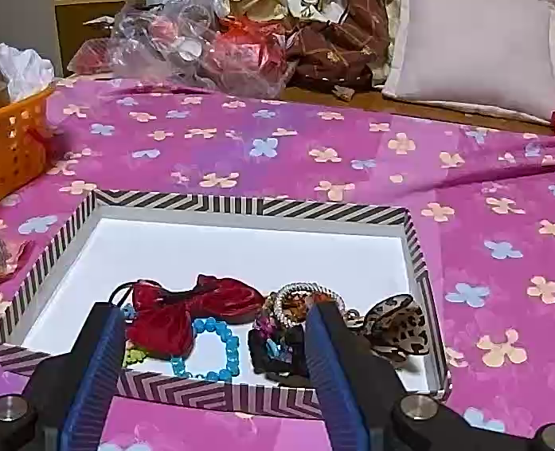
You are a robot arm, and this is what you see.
Which is at less depth: point (368, 398) or point (409, 31)?
point (368, 398)
So which is further, point (447, 414) or point (359, 178)?
point (359, 178)
Distance of point (521, 381) from the lens, in cm? Leave out the unit.
33.8
